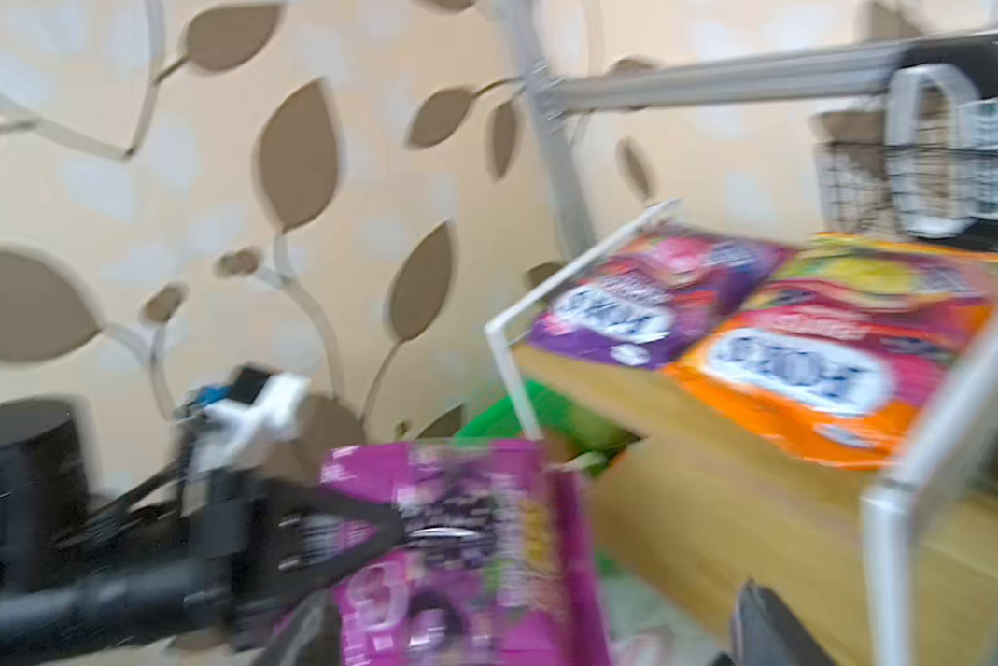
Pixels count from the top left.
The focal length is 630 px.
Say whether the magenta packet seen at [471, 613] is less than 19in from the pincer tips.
Yes
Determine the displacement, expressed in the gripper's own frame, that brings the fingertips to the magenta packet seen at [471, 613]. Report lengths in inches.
In the end effector's frame, the offset from the fingertips to the magenta packet seen at [471, 613] is 1.4in left, 8.6in down and 6.3in forward.
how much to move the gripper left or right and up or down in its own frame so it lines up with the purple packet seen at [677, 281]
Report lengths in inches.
The alignment correction needed for the purple packet seen at [677, 281] in the gripper's frame is 3.9in right and 4.5in down.
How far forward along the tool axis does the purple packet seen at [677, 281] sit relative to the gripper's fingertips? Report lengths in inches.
The purple packet seen at [677, 281] is 12.6in ahead.
